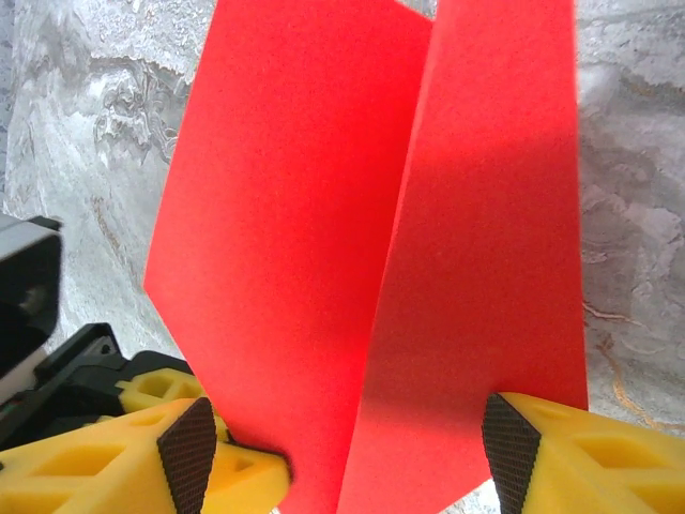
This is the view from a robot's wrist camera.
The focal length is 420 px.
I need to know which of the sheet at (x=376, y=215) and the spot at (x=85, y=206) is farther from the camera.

The spot at (x=85, y=206) is the more distant one.

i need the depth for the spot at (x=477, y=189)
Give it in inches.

The depth is 3.3 inches.

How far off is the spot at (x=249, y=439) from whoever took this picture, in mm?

Roughly 137 millimetres.

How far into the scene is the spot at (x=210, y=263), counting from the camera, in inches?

Around 4.4 inches.

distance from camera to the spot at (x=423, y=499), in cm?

The spot at (x=423, y=499) sits about 11.8 centimetres away.

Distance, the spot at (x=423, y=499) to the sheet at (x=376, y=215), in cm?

It's about 8.2 centimetres.

